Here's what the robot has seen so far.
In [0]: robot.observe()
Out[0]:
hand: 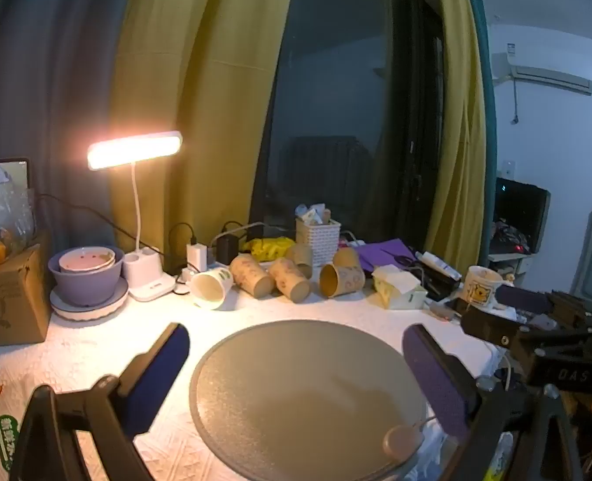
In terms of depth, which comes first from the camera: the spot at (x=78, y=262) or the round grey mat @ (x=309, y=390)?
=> round grey mat @ (x=309, y=390)
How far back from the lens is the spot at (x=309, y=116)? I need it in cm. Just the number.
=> 83.8
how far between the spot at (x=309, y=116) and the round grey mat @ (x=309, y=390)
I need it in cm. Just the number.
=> 81.2
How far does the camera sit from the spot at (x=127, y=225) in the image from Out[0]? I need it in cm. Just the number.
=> 47.4
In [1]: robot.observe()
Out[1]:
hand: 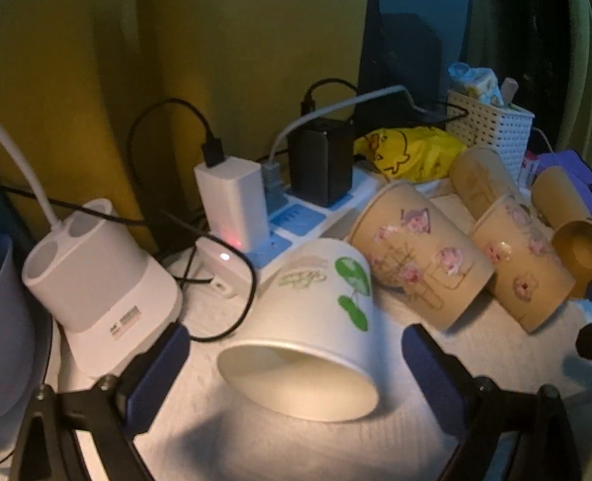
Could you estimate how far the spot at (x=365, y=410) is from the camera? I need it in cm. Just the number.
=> 10.0
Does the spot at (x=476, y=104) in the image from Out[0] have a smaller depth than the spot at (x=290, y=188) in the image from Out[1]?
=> No.
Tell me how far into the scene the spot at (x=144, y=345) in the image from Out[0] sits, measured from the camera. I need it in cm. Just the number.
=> 33.5
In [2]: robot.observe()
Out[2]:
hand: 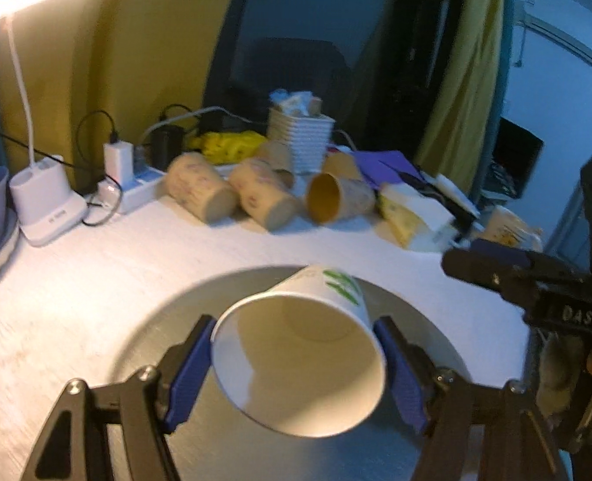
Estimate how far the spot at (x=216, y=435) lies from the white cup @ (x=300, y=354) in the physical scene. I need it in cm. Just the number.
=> 8.2
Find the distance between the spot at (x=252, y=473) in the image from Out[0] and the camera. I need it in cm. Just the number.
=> 17.9
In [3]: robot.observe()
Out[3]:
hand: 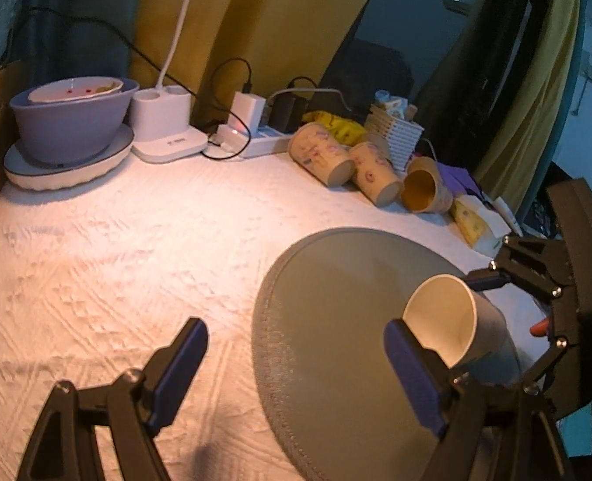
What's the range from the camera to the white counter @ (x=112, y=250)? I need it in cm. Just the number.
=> 16.8
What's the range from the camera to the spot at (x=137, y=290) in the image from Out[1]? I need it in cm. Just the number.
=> 17.1
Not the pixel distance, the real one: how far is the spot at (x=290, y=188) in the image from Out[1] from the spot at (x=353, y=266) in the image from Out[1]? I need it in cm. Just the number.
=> 11.7
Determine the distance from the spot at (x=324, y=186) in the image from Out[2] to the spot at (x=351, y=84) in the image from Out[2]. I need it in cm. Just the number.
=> 76.7
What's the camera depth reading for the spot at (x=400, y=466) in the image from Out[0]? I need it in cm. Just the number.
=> 18.8
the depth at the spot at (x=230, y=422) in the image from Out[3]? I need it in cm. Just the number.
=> 11.4
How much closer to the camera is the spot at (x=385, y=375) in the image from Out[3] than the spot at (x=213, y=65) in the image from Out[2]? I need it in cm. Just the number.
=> 22.2
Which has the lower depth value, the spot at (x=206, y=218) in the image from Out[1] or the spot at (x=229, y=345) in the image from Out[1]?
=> spot at (x=229, y=345) in the image from Out[1]
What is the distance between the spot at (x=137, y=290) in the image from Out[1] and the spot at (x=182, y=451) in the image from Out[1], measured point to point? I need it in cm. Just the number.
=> 11.9
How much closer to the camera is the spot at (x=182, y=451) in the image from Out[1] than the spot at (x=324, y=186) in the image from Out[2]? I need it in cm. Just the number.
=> 27.3
